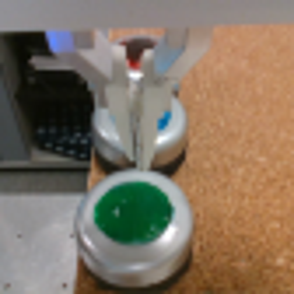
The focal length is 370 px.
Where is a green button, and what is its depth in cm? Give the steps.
Pixel: (131, 211)
Endpoints: (96, 213), (169, 213)
Size in the image = 169 − 96 = 73 px
Actual size ≈ 4.1 cm
Distance = focal length × actual size ÷ size in the image = 370 × 4.1 ÷ 73 = 20.8 cm
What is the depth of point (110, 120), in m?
0.25
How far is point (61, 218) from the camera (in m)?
0.75
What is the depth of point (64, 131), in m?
1.93
